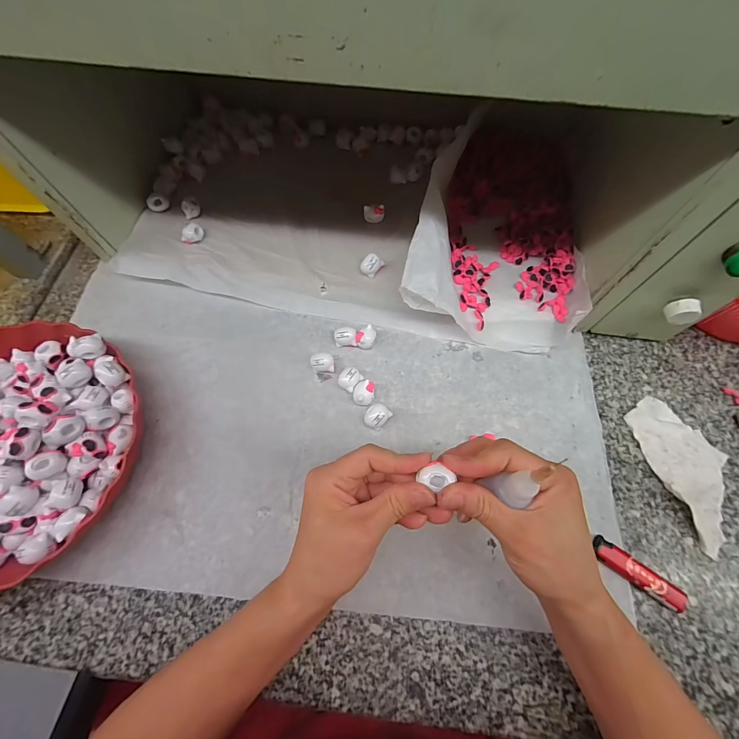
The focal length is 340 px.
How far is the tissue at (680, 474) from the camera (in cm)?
32.8
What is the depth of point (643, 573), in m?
0.289
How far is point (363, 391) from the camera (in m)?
0.345
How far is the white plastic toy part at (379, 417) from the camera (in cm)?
34.7
